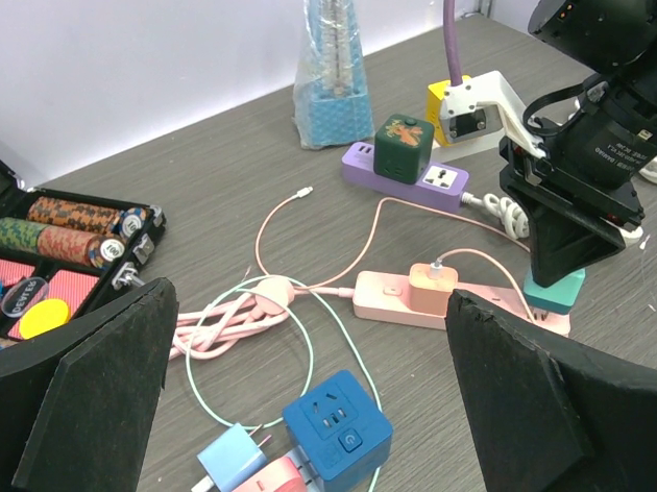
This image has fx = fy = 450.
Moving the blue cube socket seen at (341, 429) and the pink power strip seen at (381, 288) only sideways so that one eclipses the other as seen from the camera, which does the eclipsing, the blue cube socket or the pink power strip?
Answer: The blue cube socket.
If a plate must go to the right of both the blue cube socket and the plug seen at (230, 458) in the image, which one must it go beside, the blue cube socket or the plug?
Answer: The blue cube socket.
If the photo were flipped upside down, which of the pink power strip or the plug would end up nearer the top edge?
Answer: The plug.
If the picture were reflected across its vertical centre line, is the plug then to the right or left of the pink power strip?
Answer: Right.
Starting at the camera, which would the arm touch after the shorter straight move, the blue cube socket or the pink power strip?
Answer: The blue cube socket.
